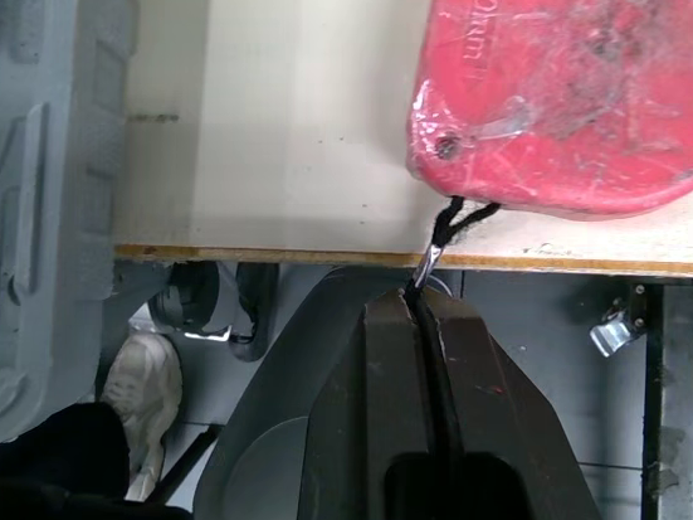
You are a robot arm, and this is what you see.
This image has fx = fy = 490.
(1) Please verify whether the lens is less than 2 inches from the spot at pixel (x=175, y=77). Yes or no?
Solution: No
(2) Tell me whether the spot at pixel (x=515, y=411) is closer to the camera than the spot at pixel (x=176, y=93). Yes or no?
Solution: Yes
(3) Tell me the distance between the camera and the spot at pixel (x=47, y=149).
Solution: Estimated at 3.7 inches.
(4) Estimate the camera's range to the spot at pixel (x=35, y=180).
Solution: Depth: 3.7 inches.
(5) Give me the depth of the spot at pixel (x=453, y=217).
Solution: 3.8 inches from the camera.
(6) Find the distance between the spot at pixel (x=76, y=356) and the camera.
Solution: The spot at pixel (x=76, y=356) sits about 4.1 inches away.
